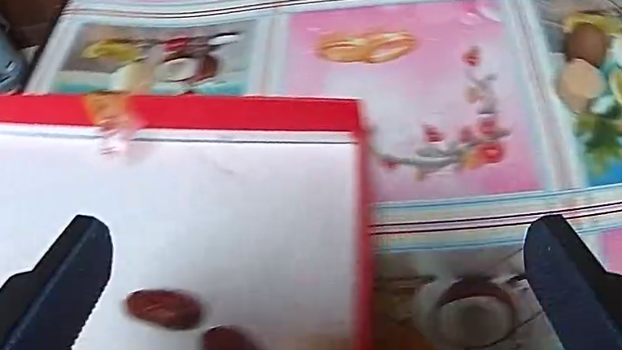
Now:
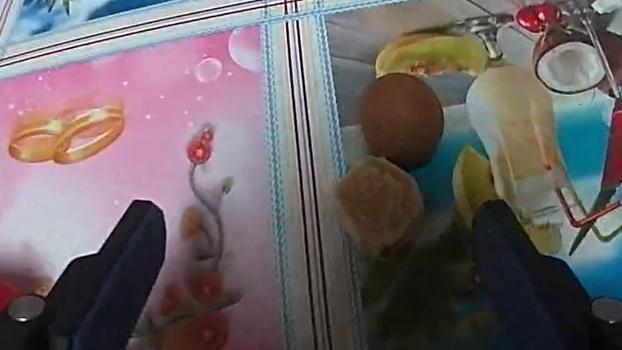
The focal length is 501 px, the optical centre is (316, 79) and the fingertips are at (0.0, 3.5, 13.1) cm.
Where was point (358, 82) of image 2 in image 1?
[555, 32]
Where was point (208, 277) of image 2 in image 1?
[487, 123]
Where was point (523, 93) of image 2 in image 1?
out of view
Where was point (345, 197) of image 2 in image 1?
[559, 85]
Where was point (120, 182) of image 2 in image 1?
[420, 73]
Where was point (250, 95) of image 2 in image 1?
[498, 33]
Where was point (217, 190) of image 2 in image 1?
[487, 79]
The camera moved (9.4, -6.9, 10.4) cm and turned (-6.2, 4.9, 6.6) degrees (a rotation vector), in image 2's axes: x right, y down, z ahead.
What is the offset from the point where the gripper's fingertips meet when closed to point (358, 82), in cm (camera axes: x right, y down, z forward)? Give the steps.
Match in image 1: (555, 32)
Lens distortion: too large to triangulate
Estimated depth ≈ 15.9 cm
Right of the camera = (x - centre x) · depth / focal length = (358 - 316) · 15.9 / 501 = 1.3 cm
Down from the camera = (y - centre y) · depth / focal length = (82 - 79) · 15.9 / 501 = 0.1 cm
Offset = (right, down, depth) - fingertips = (1.3, 0.1, 15.9) - (0.0, 3.5, 13.1) = (1.3, -3.4, 2.8) cm
If I closed now, would that point be between the fingertips? no
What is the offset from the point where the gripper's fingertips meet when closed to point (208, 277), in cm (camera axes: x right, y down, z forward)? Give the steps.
Match in image 1: (487, 123)
Lens distortion: too large to triangulate
Estimated depth ≈ 13.2 cm
Right of the camera ≈ -3.1 cm
Down from the camera ≈ 5.6 cm
Offset = (right, down, depth) - fingertips = (-3.1, 5.6, 13.2) - (0.0, 3.5, 13.1) = (-3.1, 2.1, 0.1) cm
If I closed now, would that point be between the fingertips? no
